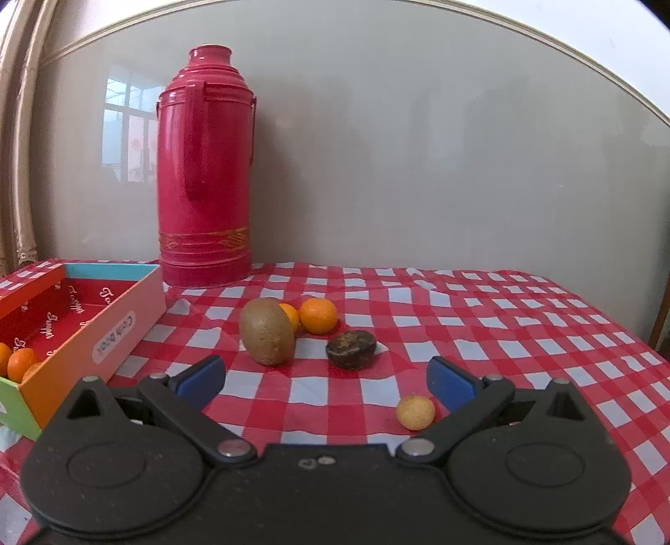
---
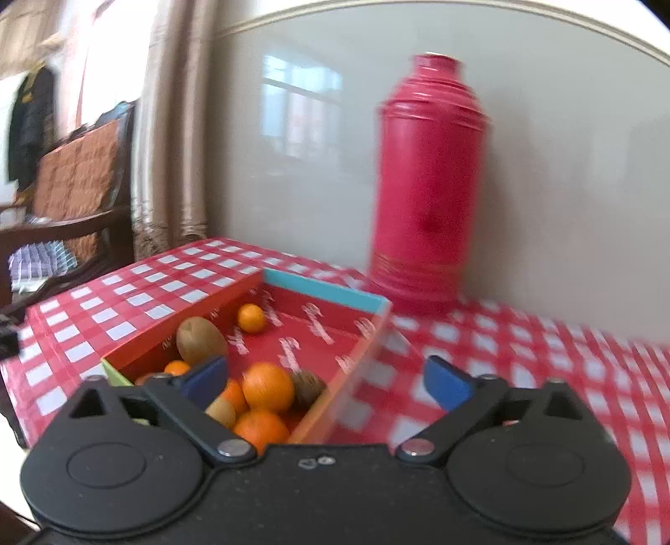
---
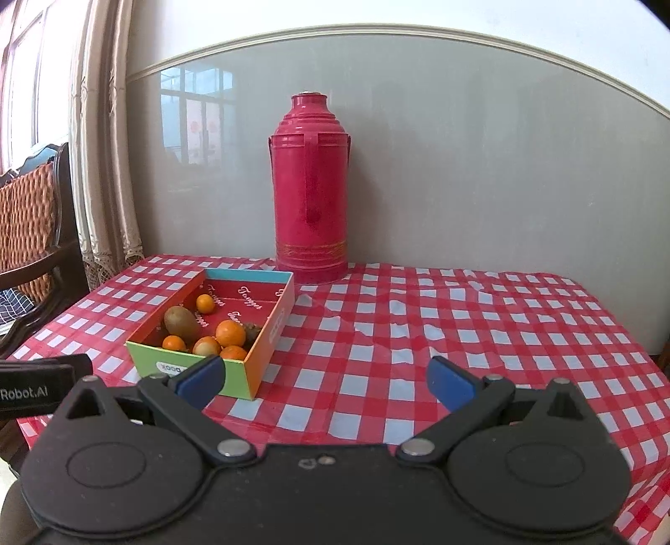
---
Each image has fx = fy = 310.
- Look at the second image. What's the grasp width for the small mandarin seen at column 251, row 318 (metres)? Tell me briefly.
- It measures about 0.034 meters.
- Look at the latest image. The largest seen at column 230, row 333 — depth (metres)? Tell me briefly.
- Estimated at 0.374 meters.
